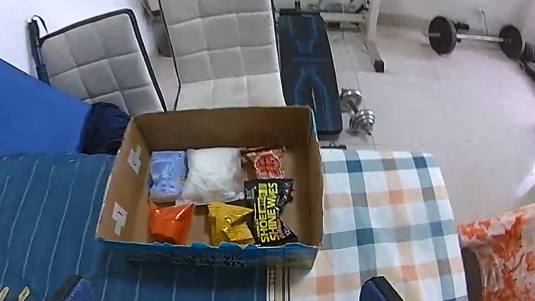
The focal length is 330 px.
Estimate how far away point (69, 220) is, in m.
0.654
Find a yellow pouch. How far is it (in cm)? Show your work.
Position in the image: (228, 221)
Opposite edges: (207, 224), (247, 222)
Size in pixels = sqrt((247 - 207)^2 + (224 - 222)^2) = 40 px
Real size ≈ 7.1 cm
Depth = focal length * real size / size in pixels = 330 * 7.1 / 40 = 58.6 cm
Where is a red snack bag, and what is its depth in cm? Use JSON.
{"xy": [266, 161], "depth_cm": 61.6}
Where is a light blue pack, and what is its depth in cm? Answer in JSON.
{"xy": [168, 174], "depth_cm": 62.3}
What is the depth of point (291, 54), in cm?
173.2
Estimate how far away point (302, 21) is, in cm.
189.0
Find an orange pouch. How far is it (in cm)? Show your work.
Position in the image: (170, 223)
Opposite edges: (148, 222), (191, 224)
Size in pixels = sqrt((191 - 148)^2 + (224 - 222)^2) = 43 px
Real size ≈ 8.0 cm
Depth = focal length * real size / size in pixels = 330 * 8.0 / 43 = 61.4 cm
